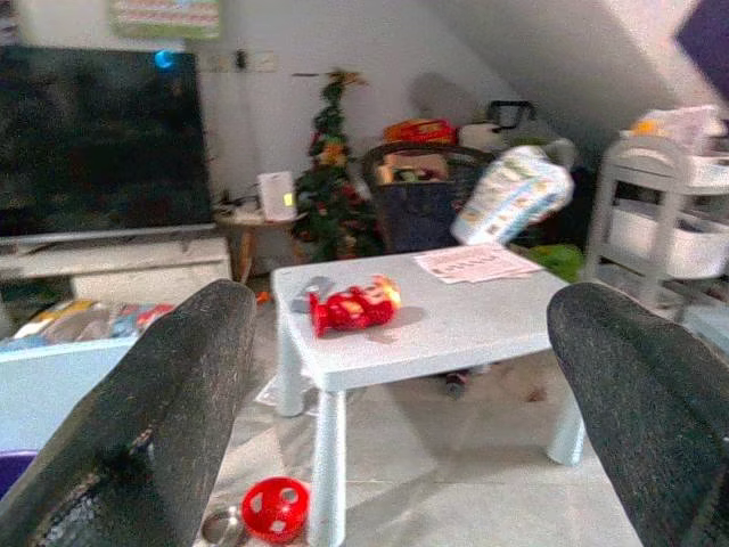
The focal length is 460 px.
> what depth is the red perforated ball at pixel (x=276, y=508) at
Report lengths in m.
1.01 m
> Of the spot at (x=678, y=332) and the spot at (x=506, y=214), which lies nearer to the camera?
the spot at (x=678, y=332)
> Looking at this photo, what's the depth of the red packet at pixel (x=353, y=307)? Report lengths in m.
0.89 m
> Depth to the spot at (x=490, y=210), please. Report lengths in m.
1.43 m
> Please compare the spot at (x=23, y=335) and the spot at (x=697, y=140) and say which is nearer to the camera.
the spot at (x=23, y=335)
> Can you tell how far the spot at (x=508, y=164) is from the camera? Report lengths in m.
1.47 m
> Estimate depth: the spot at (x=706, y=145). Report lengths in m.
1.36 m
